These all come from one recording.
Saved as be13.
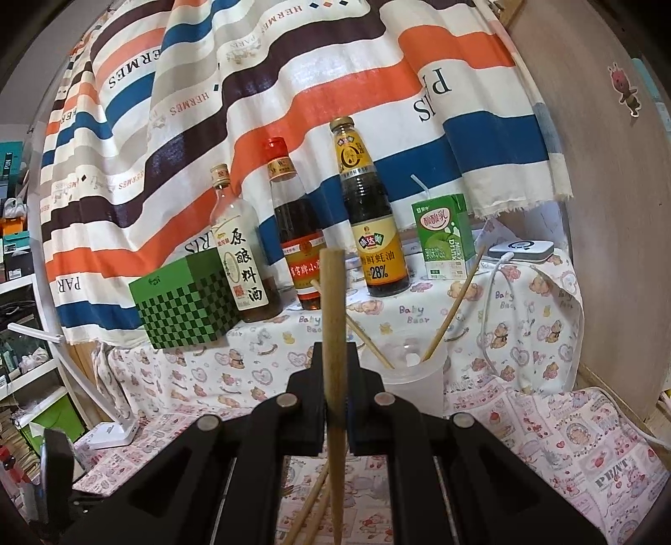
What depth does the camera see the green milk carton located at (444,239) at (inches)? 12
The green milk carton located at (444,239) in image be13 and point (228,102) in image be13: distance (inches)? 16
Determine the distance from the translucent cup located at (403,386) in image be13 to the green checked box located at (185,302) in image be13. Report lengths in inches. 12
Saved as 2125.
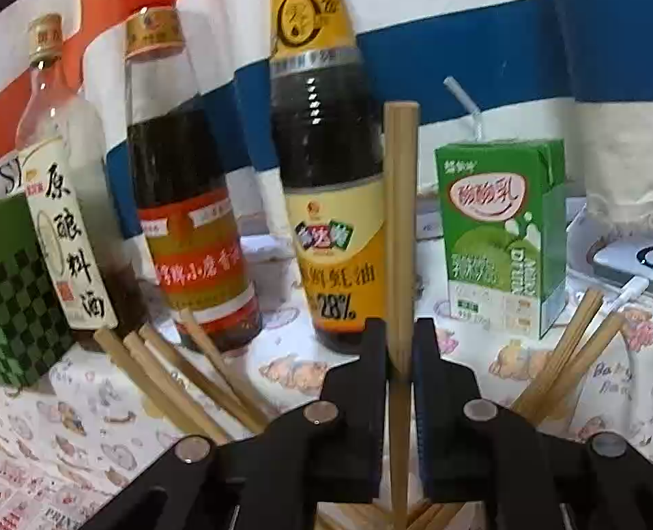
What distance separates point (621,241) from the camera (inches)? 10
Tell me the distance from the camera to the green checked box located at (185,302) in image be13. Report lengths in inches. 13
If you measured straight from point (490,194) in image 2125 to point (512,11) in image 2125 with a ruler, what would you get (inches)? 5
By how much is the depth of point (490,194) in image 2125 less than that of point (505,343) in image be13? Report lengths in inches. 4
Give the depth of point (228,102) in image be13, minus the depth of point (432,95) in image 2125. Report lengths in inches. 4
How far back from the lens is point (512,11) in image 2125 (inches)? 8
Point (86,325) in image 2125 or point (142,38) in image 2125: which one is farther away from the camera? point (86,325) in image 2125
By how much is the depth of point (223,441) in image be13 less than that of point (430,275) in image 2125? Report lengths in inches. 9
